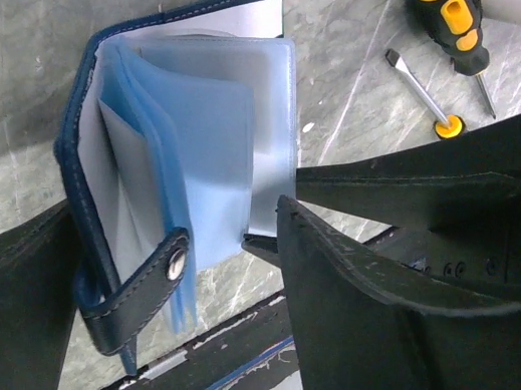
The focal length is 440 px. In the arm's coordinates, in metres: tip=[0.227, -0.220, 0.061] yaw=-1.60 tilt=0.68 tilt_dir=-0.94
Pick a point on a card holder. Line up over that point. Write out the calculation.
Card holder: at (184, 128)
Where the gripper would land: (184, 202)
Error right in the picture ≈ 0.002 m
Error up in the picture ≈ 0.026 m
Picture right, in the arm's axes = (cos(yaw), sin(yaw)) = (cos(-1.60), sin(-1.60)) = (-0.029, -1.000)
Picture up, in the arm's axes = (-sin(yaw), cos(yaw)) = (1.000, -0.029)
Move = error right * picture right + error up * picture up = 0.002 * (-0.029, -1.000) + 0.026 * (1.000, -0.029) = (0.026, -0.003) m
New position = tip + move = (0.227, -0.220) + (0.026, -0.003) = (0.253, -0.223) m
Length of the move = sqrt(0.026^2 + (-0.003)^2) = 0.026 m
Lined up to begin with (within 0.02 m)? 0.026 >= 0.02, so no
